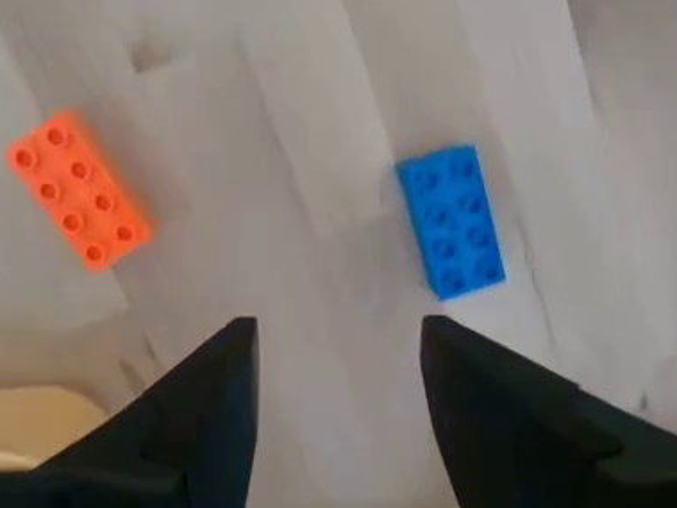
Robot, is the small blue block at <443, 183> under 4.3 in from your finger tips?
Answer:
No
